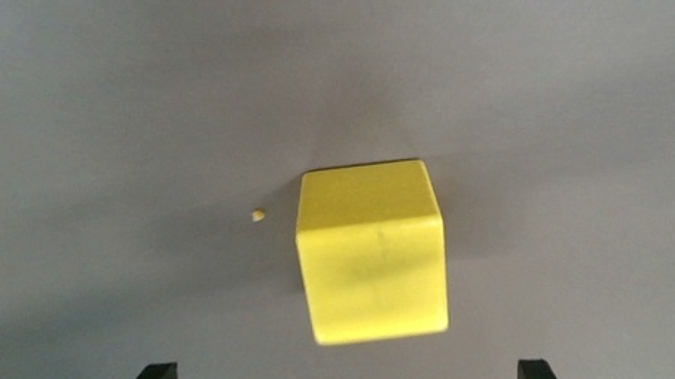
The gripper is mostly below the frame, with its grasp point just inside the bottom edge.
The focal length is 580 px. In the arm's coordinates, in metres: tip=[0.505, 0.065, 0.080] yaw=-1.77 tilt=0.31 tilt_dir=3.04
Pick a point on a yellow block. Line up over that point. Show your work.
Yellow block: pixel (372, 256)
Where the gripper would land: (350, 300)
Gap right in the picture ~ 0.008 m
Gap up in the picture ~ 0.017 m
Picture right, in the arm's axes = (cos(yaw), sin(yaw)) = (cos(-1.77), sin(-1.77)) = (-0.198, -0.980)
Picture up, in the arm's axes = (-sin(yaw), cos(yaw)) = (0.980, -0.198)
Move = gap right * picture right + gap up * picture up = 0.008 * (-0.198, -0.980) + 0.017 * (0.980, -0.198) = (0.015, -0.011) m
Goal = tip + move = (0.505, 0.065) + (0.015, -0.011) = (0.520, 0.054) m
Length of the move = sqrt(0.015**2 + (-0.011)**2) = 0.019 m
Lined up before moving (within 0.02 m)? 0.019 < 0.02, so yes
